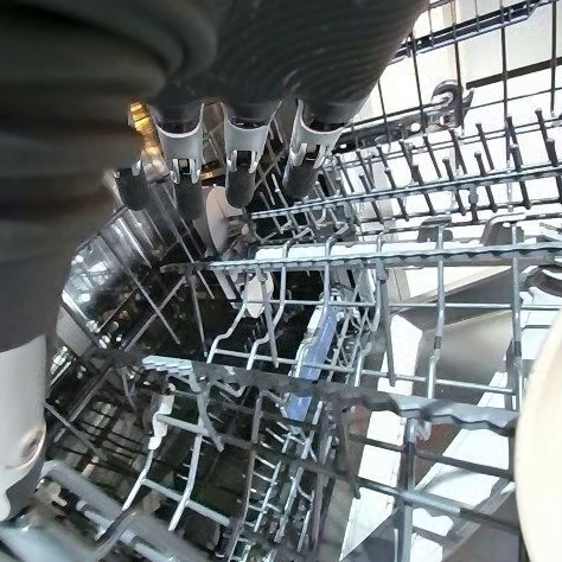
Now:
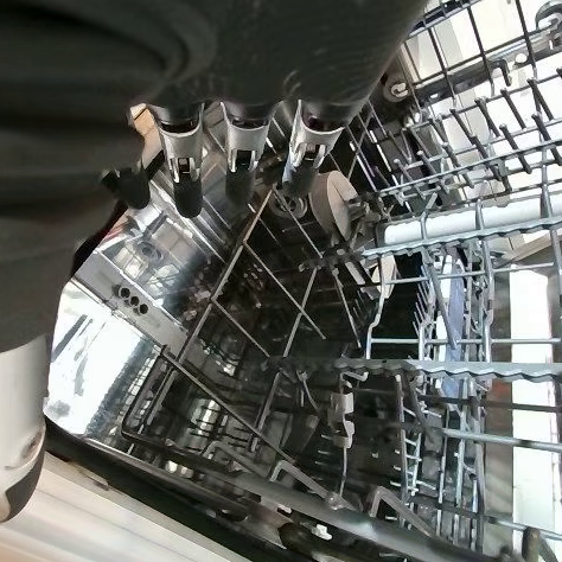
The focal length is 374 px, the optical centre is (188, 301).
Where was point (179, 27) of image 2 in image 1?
on the gripper
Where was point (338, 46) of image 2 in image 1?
on the gripper
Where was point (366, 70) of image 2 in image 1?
on the gripper
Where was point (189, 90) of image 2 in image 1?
on the gripper
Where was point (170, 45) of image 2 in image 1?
on the gripper
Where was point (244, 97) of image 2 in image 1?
on the gripper
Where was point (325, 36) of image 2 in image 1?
on the gripper
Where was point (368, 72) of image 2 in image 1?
on the gripper
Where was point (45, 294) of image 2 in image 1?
on the gripper
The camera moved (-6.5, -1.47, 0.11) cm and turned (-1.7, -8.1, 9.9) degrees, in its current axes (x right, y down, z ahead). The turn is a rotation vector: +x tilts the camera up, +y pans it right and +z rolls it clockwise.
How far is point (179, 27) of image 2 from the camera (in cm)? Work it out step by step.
Match in image 1: it moves with the camera, so can't triangulate
Depth by eye ~ 5.4 cm
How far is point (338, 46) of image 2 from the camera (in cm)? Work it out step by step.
Match in image 1: it moves with the camera, so can't triangulate
Depth by eye ~ 7.3 cm
